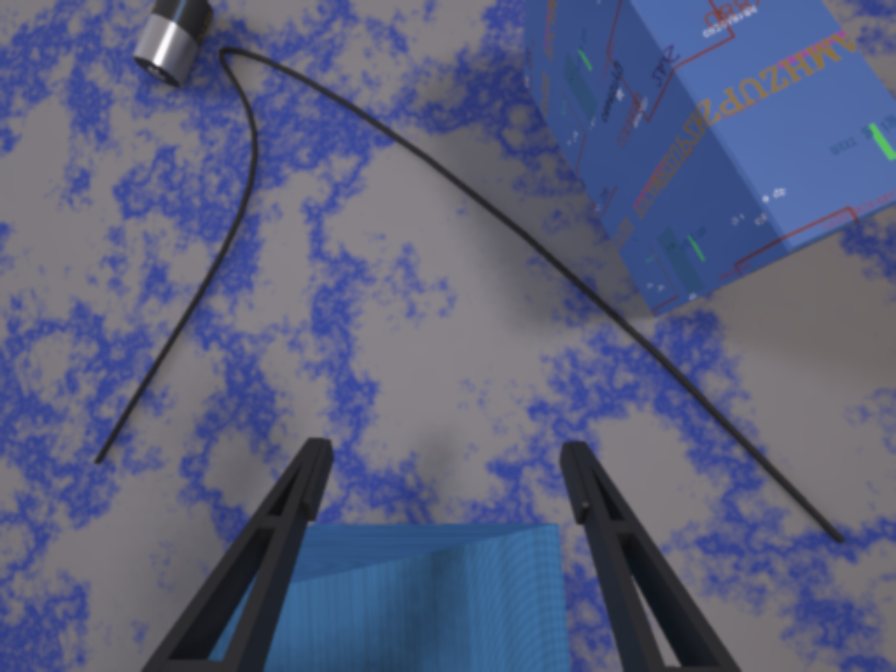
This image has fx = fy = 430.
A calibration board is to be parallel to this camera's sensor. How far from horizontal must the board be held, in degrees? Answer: 11°
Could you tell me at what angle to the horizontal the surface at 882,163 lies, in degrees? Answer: 0°
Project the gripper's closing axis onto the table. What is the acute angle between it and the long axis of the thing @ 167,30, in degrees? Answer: 70°
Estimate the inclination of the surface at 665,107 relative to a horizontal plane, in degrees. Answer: 90°
